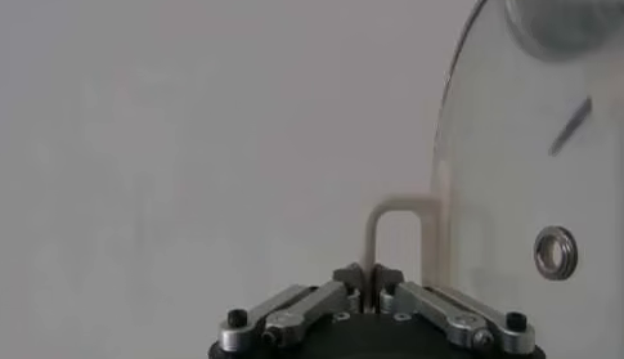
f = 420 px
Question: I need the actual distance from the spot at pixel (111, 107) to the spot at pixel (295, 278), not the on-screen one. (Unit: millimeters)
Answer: 324 mm

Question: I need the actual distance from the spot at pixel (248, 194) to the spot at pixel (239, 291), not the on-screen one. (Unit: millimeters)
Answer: 124 mm

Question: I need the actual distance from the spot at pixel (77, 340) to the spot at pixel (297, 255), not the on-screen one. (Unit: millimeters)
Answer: 317 mm

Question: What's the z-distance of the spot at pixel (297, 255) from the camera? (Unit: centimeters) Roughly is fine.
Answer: 54 cm

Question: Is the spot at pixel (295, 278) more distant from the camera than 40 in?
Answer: nope

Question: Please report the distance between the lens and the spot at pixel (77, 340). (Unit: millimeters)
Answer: 582 mm

